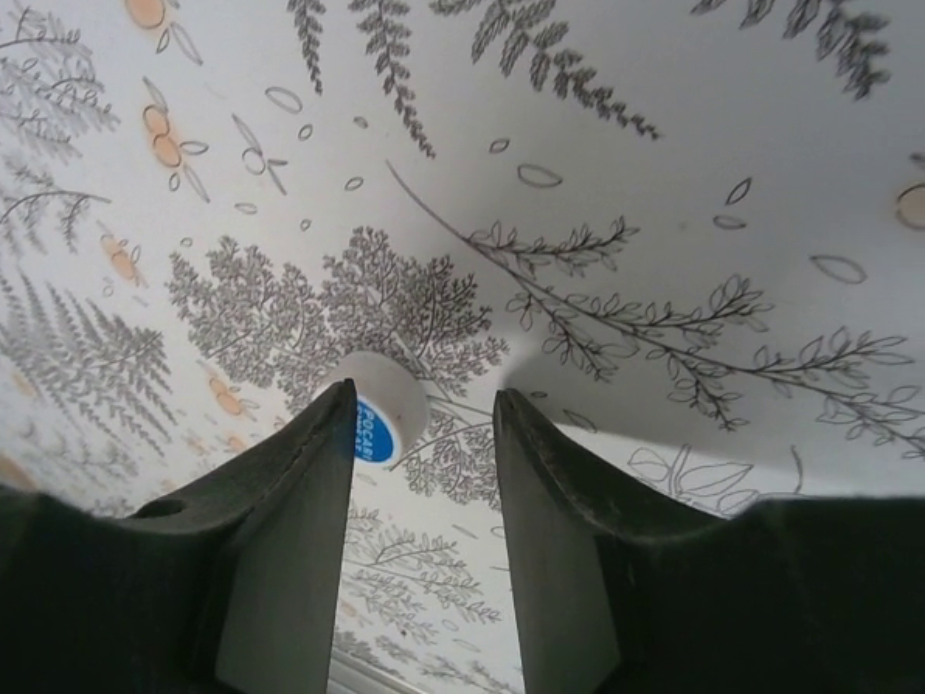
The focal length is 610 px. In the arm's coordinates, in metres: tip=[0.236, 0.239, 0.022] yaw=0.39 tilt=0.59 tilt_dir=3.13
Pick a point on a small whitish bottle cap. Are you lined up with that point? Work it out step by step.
Small whitish bottle cap: pixel (391, 418)
Spot straight below the gripper: (445, 374)
Error right in the image ≈ -0.008 m
Error up in the image ≈ -0.010 m
Image right, in the arm's axes = (cos(yaw), sin(yaw)) = (cos(0.39), sin(0.39)) = (0.925, 0.380)
Image up, in the arm's axes = (-sin(yaw), cos(yaw)) = (-0.380, 0.925)
Move = error right · image right + error up · image up = -0.008 · (0.925, 0.380) + (-0.010) · (-0.380, 0.925) = (-0.004, -0.012) m
Target = tip + move = (0.236, 0.239) + (-0.004, -0.012) = (0.232, 0.227) m
Length of the move = √((-0.004)² + (-0.012)²) = 0.013 m
Lined up (within 0.02 m)? 0.013 < 0.02, so yes
